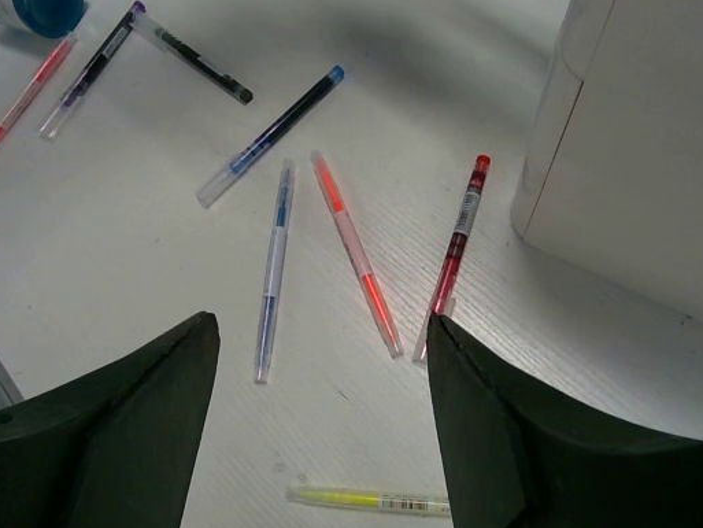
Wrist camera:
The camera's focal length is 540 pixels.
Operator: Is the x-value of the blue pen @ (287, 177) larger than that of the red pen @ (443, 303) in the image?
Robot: No
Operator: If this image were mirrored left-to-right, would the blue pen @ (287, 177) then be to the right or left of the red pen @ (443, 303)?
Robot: Right
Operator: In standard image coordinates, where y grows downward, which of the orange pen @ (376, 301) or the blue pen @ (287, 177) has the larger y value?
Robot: The orange pen
